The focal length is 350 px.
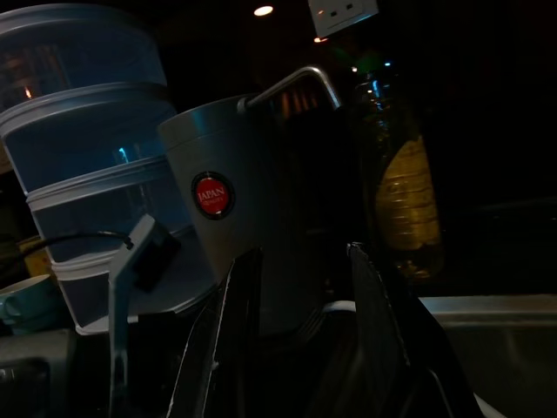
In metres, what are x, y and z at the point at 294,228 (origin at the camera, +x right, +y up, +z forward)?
(0.017, -0.027, 0.349)

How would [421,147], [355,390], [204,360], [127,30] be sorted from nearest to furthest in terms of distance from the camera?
1. [204,360]
2. [355,390]
3. [421,147]
4. [127,30]

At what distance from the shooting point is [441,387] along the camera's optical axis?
6.2cm

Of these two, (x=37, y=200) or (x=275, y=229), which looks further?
(x=37, y=200)

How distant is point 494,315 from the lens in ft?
1.098

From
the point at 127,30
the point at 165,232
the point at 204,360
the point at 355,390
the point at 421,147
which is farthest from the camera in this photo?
the point at 127,30

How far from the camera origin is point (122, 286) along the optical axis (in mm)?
215

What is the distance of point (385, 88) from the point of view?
377 millimetres

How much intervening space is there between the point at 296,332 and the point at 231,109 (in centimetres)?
22.6

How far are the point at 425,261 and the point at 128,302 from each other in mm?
320

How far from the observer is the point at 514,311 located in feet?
1.079

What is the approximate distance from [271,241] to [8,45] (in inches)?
14.70

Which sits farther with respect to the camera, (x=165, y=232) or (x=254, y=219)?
(x=254, y=219)

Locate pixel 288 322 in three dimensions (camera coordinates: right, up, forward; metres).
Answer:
(0.010, -0.121, 0.347)

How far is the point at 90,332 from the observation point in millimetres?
463

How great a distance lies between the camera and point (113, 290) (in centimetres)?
21.3

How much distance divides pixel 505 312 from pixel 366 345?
324mm

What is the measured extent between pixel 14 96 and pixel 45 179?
10.4 cm

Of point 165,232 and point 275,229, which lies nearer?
point 165,232

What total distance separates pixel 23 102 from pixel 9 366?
34.2cm

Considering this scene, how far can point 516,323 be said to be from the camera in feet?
1.067

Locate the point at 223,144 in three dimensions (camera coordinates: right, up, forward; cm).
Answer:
(-5.0, 5.2, 31.9)

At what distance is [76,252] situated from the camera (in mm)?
463
